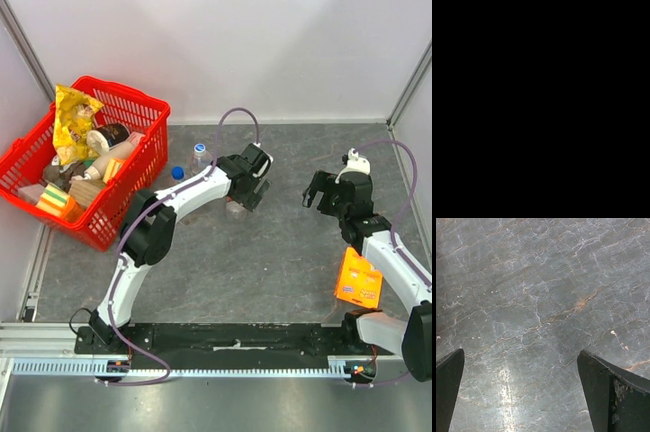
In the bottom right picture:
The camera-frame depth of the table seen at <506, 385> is 28.2 cm.
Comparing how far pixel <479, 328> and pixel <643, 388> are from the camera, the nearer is pixel <643, 388>.
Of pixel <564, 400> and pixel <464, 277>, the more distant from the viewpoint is pixel <464, 277>.
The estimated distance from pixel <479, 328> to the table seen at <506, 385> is 9.7 cm.
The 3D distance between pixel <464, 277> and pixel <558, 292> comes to 15.7 cm.
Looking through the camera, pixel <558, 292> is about 28.9 cm away.
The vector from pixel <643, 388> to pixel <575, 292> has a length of 21.5 cm.
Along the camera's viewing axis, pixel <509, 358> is 28.7 cm out.
